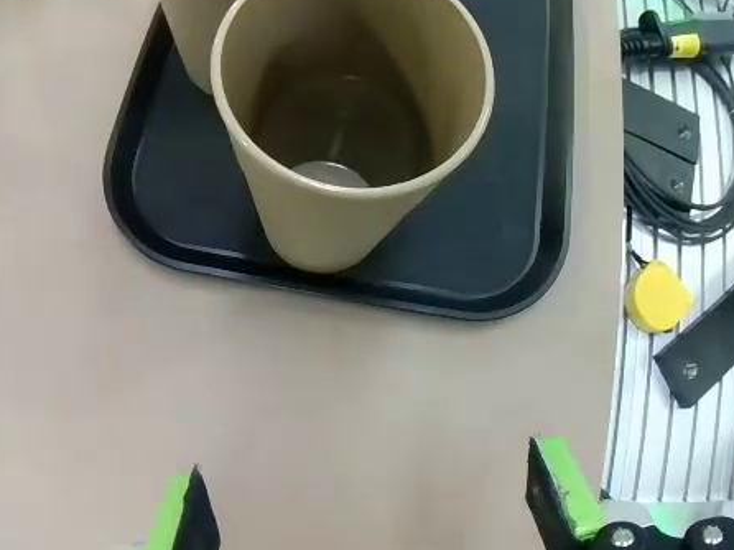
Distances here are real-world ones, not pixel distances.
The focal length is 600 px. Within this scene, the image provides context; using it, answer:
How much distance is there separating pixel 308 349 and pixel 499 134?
0.534 feet

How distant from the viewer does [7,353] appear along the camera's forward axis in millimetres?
267

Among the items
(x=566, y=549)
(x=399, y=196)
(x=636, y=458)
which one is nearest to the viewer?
(x=566, y=549)

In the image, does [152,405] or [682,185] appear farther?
[682,185]

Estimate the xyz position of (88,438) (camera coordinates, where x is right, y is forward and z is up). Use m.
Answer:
(-0.138, 0.267, -0.082)

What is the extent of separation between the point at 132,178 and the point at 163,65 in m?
0.069

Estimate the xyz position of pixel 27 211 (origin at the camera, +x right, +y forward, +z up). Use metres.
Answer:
(-0.181, 0.282, 0.032)

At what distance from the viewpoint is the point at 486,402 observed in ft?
0.996

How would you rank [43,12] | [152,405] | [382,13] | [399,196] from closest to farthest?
[399,196], [382,13], [152,405], [43,12]

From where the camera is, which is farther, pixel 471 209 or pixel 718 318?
pixel 718 318

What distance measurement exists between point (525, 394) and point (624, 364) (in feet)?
0.716

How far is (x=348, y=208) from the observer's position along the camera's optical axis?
6.41 inches

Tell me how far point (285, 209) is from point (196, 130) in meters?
0.142

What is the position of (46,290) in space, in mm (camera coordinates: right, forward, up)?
(-164, 277, -9)

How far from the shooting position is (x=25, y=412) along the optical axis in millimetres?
263

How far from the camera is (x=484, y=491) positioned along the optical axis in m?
0.294

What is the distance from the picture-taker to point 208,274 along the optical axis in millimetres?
287

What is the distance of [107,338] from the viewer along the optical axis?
27.8 centimetres

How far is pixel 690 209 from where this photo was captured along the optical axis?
1.666 ft

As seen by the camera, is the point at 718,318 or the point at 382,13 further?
the point at 718,318

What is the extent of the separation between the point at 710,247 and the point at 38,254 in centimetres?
55.7

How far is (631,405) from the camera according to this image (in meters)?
0.471

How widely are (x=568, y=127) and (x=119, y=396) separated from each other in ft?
0.945
